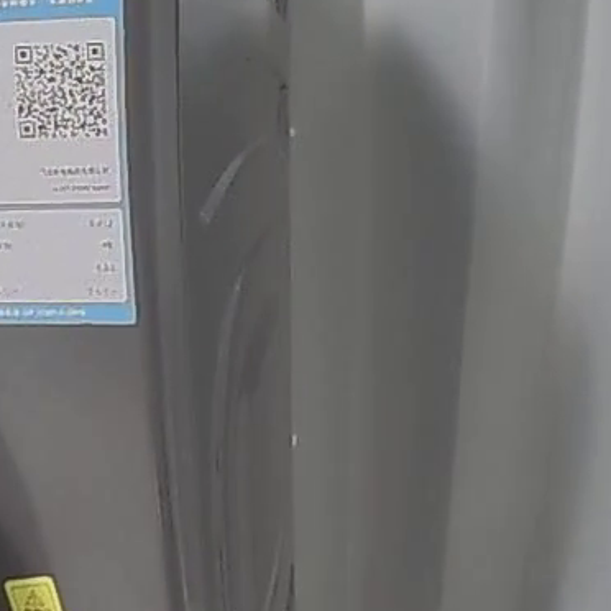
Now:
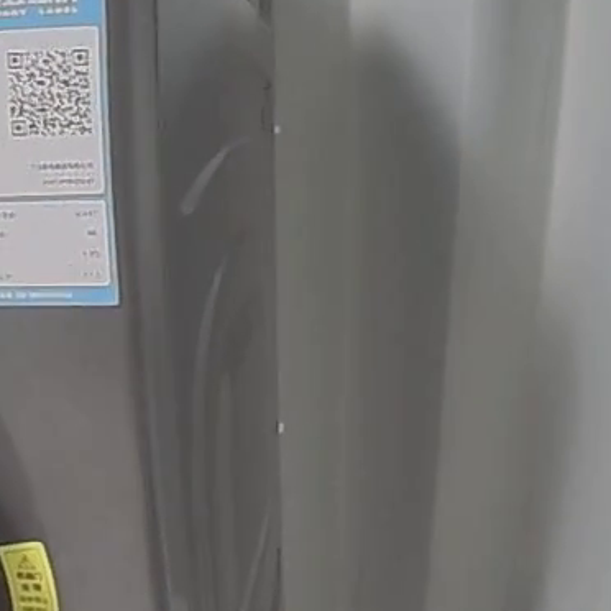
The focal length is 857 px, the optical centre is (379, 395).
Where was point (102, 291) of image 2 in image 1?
[117, 307]
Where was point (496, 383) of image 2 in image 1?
[513, 394]
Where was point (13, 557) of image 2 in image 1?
[20, 593]
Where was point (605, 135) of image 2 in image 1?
out of view
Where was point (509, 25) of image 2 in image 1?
[529, 27]
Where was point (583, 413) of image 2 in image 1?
[601, 424]
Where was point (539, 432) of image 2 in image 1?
[555, 444]
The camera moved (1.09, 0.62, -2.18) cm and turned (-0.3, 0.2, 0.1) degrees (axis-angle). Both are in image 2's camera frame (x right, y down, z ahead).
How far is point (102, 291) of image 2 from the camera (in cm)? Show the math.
In image 1: (117, 307)
Lens distortion: too large to triangulate
Depth by eye ≈ 27.6 cm
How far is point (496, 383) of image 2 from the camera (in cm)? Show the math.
In image 1: (513, 394)
Lens distortion: small
Corrected for the turn = (513, 394) rotated by (0.3, -0.2, -0.1) degrees = (510, 389)
Parallax in x = 510 - 496 = 14 px
Pixels from centre = 510 - 379 = 131 px
Depth = (focal length × move right - pixels from centre × move ahead) / parallax = (857 × 1.09 - 131 × (-2.18)) / 14 = (934.13 - (-285.58)) / 14 = 1219.71 / 14 = 87.1 cm
